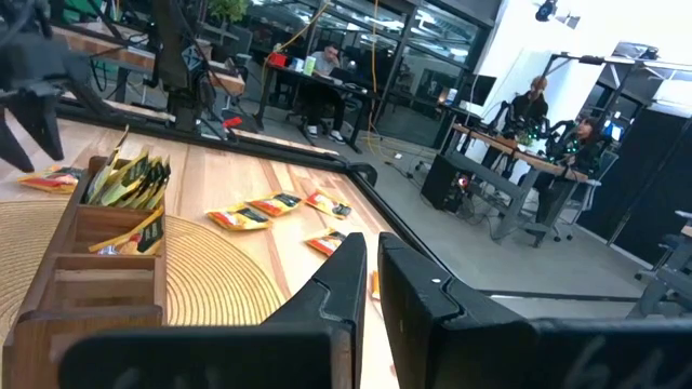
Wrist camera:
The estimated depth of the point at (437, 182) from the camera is 3.6 m.
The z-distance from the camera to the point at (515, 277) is 2.7 m.
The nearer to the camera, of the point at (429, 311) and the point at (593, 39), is the point at (429, 311).
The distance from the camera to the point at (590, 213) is 4.7 m.
